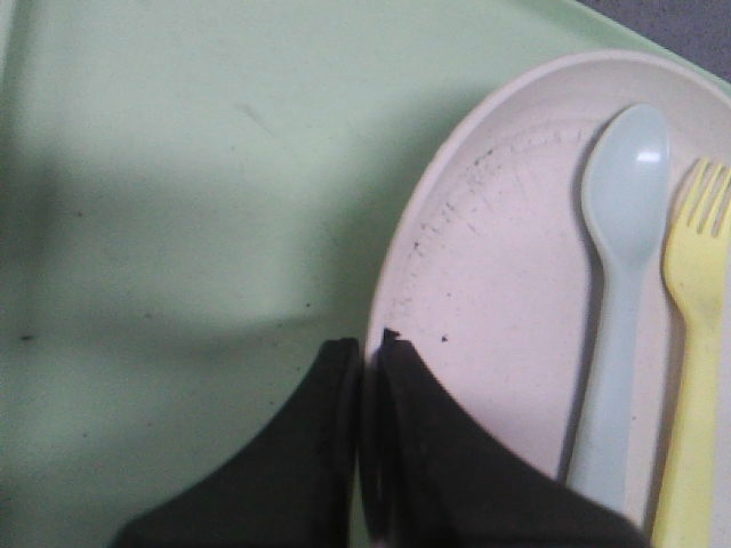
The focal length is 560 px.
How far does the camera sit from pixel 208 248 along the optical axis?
137mm

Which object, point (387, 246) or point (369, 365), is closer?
point (369, 365)

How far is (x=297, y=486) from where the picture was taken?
6.3 centimetres

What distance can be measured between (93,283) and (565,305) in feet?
0.428

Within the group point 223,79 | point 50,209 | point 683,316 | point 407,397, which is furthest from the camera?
point 683,316

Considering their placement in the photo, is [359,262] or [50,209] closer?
[50,209]

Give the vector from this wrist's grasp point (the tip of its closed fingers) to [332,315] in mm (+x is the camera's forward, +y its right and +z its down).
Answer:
(34, -9, -16)

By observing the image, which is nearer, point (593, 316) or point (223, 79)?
point (223, 79)

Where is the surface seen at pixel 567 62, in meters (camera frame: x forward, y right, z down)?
(0.148, 0.052, -0.049)

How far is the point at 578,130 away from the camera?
17.3 centimetres

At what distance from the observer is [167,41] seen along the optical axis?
14.4cm

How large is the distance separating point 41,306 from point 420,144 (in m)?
0.116

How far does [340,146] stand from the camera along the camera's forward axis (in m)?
0.165

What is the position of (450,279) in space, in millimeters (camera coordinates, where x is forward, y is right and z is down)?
(148, 22, 7)

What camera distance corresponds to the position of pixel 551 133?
168 mm

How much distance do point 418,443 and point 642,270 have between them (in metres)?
0.139

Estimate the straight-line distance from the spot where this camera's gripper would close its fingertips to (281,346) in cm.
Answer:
3.3

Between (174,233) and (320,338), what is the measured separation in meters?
0.045

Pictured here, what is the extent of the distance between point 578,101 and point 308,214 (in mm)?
85

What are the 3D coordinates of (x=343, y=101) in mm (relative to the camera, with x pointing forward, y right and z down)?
(169, -7, -45)

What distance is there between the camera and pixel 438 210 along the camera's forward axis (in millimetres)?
145

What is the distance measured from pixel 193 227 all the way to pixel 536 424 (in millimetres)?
108

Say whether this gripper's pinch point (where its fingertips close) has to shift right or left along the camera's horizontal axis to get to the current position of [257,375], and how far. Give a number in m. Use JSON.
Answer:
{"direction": "left", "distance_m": 0.026}

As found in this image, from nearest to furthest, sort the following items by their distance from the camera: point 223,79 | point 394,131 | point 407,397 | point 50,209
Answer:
point 407,397 → point 50,209 → point 223,79 → point 394,131

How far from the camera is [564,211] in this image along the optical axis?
17.6 cm

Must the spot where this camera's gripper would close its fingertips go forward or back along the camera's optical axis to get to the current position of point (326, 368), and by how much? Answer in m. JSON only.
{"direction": "back", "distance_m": 0.018}

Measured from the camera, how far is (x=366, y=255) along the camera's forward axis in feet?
0.527
